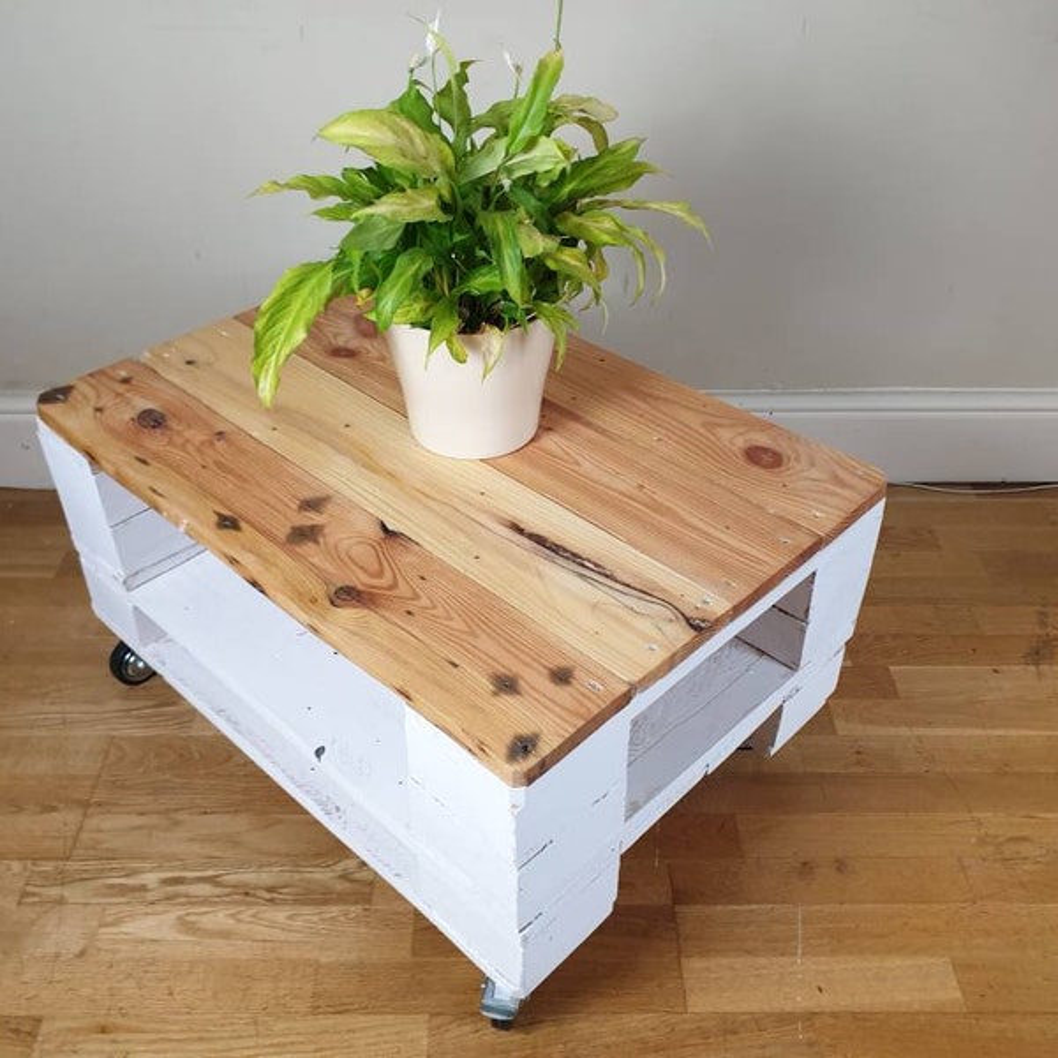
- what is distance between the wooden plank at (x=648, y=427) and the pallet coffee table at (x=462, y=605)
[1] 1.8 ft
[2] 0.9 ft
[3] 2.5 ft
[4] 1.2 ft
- [4] 1.2 ft
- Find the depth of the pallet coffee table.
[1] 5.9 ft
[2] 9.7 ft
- [1] 5.9 ft
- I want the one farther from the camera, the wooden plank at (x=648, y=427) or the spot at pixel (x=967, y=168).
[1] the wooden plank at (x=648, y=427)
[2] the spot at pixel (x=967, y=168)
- [2] the spot at pixel (x=967, y=168)
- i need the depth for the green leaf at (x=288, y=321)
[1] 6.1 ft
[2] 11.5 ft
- [1] 6.1 ft
